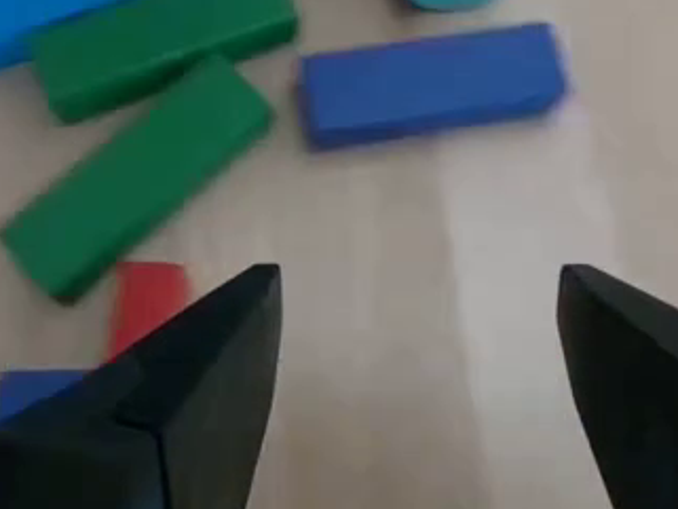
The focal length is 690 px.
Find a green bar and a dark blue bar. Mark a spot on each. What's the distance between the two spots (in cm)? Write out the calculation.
Green bar: pixel (136, 174), depth: about 17.6 cm
Dark blue bar: pixel (431, 81), depth: about 19.1 cm
Gap in the image plane: about 8.2 cm
Depth gap = 19.1 - 17.6 = 1.5 cm
Straight-line distance = sqrt(gap in the image plane^2 + depth gap^2) = sqrt(8.2^2 + 1.5^2) = 8.3 cm
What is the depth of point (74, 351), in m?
0.171
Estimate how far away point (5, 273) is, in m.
0.176
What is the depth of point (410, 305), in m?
0.181
